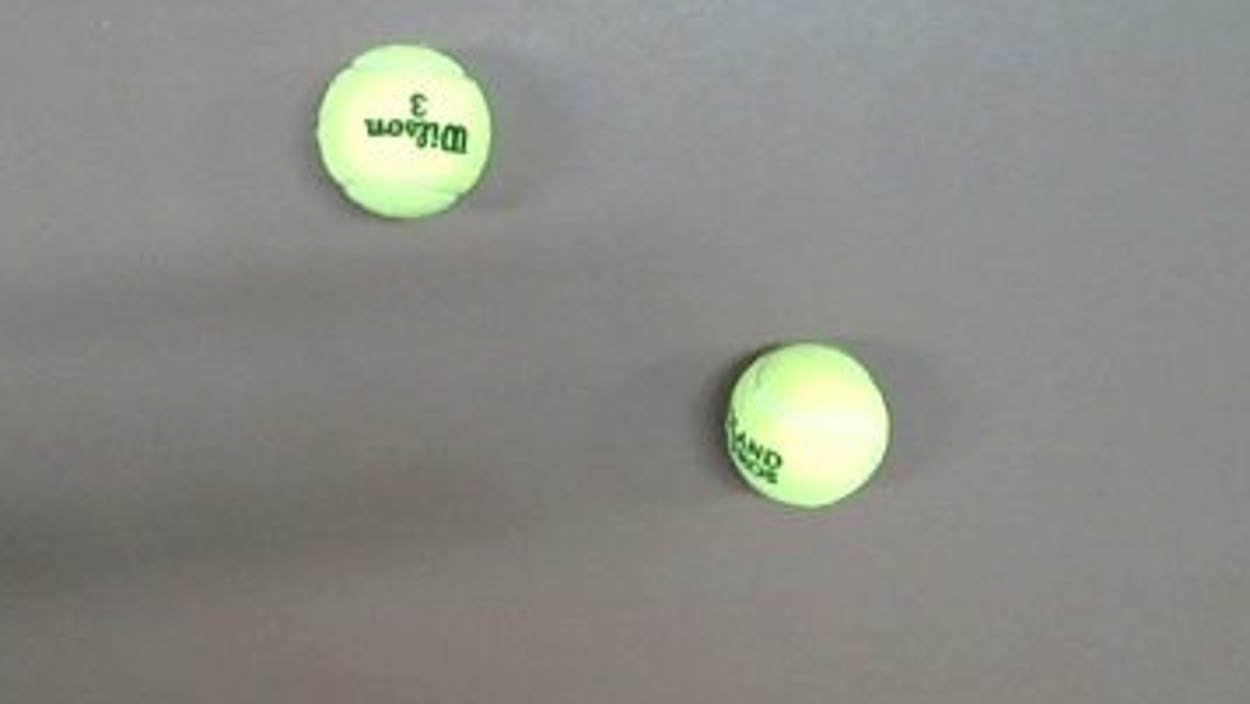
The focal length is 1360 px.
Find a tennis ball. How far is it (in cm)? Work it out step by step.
Position in the image: (404, 131)
Edges: (344, 71), (463, 190)
Size in the image = √((463 − 344)² + (190 − 71)²) = 168 px
True size ≈ 6.4 cm
Distance from the camera = focal length × true size / size in the image = 1360 × 6.4 / 168 = 51.8 cm
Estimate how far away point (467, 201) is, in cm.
58.9
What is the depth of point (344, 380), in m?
0.607
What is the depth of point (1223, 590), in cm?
62.8
